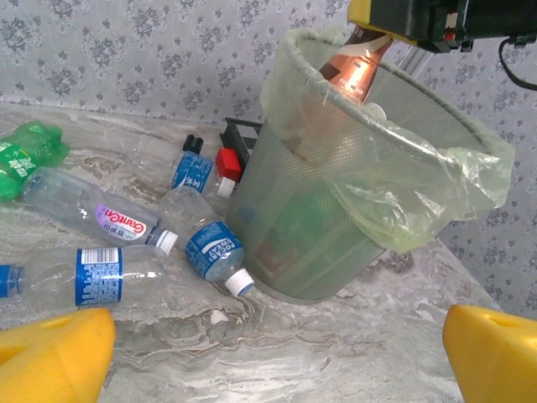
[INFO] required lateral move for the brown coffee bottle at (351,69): Right.
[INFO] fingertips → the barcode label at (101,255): 29.5 cm.
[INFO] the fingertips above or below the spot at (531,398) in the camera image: Above.
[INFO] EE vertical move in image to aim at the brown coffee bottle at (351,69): Up.
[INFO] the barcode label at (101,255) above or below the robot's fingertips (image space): Above.
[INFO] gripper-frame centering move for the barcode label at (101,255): Left by 17.6 cm, down by 12.0 cm.
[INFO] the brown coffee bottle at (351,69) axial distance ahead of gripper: 25.0 cm.
